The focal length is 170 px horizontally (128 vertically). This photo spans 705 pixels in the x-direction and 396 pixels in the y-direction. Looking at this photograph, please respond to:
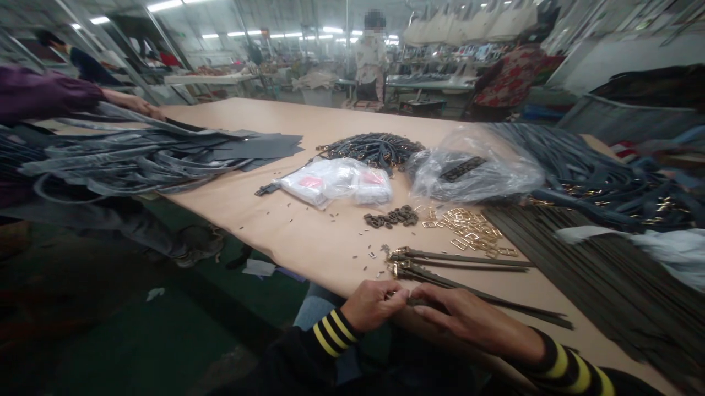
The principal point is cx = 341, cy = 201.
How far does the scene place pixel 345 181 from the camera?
0.468m

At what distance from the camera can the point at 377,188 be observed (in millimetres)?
451

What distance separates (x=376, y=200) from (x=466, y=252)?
0.771ft

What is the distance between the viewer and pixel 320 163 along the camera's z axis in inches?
21.59

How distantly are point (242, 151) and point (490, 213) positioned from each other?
33.70 inches

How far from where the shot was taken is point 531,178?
1.167 feet

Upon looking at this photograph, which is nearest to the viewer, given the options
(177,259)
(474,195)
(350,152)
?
(474,195)

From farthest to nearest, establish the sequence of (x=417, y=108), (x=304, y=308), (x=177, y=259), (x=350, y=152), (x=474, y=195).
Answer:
(x=417, y=108) > (x=177, y=259) > (x=350, y=152) > (x=474, y=195) > (x=304, y=308)

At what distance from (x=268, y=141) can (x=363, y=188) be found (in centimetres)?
59.2

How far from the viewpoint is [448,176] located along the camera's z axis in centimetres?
51.2

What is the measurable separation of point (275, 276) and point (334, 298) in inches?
33.02

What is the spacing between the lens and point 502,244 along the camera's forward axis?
1.204 ft

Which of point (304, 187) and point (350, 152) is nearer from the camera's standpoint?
point (304, 187)

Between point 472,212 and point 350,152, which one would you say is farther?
point 350,152

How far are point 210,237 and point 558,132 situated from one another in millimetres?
2094

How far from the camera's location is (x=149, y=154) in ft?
1.789

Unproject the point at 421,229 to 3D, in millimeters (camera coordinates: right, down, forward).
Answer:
(185, 87, 404)

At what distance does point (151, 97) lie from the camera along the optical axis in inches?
126.43

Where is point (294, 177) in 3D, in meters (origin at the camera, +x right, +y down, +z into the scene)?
(-0.138, -0.091, 0.516)

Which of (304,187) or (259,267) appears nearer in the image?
(304,187)

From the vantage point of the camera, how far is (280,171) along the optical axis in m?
0.623

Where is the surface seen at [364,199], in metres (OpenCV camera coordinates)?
(0.059, -0.005, 0.448)

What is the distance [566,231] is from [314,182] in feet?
1.858
